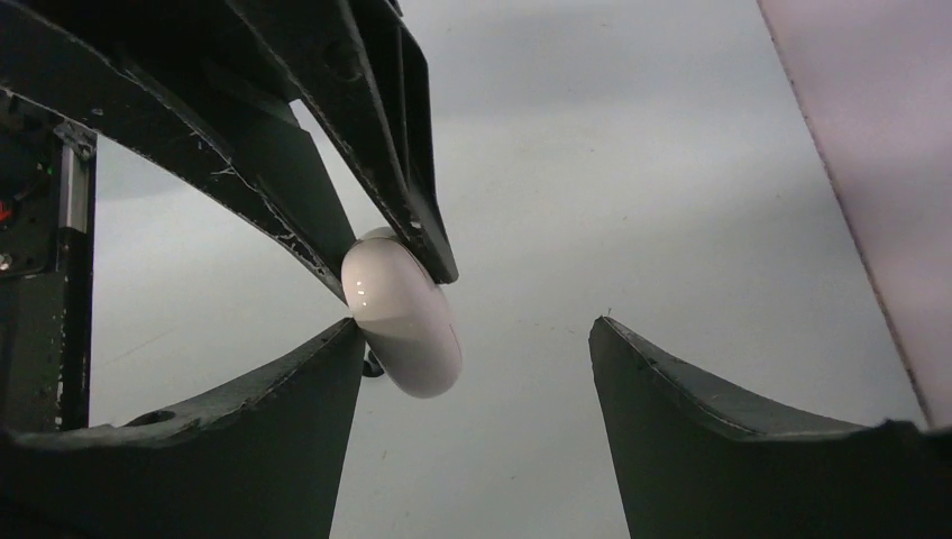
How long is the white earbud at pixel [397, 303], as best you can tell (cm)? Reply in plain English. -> Measured along its longest side, the white earbud at pixel [397, 303] is about 5.3 cm.
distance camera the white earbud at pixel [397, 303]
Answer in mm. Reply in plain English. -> In camera coordinates, the white earbud at pixel [397, 303] has a depth of 136 mm.
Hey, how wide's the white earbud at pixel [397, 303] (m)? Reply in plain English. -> From the image, the width of the white earbud at pixel [397, 303] is estimated at 0.026 m.
